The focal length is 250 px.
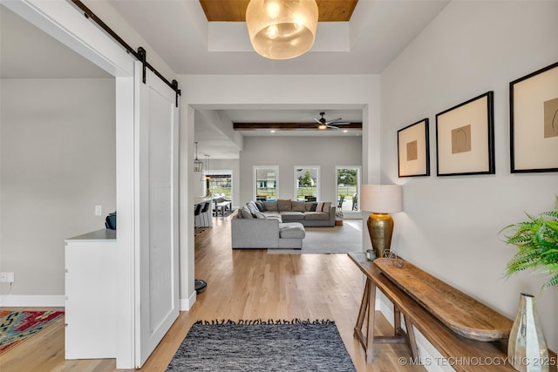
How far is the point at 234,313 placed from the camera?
2.85 meters

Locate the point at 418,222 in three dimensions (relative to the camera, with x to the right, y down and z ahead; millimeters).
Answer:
(1176, 310, 2137)

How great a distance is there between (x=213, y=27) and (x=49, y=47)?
58.4 inches

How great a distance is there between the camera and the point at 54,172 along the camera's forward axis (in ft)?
9.91

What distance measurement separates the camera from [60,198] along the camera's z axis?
9.94 ft

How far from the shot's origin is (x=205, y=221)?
8148 millimetres

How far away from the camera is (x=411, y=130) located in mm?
2234

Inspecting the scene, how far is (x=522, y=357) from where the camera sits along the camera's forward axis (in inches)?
38.4

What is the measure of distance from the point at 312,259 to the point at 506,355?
12.7ft

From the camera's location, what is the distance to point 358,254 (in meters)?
2.60

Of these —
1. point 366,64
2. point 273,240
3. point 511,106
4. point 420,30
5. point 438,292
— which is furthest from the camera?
point 273,240

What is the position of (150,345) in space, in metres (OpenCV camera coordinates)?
(-1.09, 1.36, 2.15)

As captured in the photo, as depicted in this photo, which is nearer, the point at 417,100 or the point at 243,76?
the point at 417,100

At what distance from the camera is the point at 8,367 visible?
6.68ft

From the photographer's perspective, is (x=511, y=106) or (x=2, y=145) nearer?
(x=511, y=106)

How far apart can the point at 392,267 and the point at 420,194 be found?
64cm

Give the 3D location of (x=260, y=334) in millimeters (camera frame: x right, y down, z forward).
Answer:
(-179, 1426, 2418)

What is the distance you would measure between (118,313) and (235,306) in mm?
1324

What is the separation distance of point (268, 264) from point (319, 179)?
5890 mm

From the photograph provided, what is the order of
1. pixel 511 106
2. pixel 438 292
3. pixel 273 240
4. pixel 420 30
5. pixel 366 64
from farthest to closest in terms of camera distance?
pixel 273 240
pixel 366 64
pixel 420 30
pixel 438 292
pixel 511 106

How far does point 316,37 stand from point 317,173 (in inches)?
302

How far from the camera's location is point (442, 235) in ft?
5.95
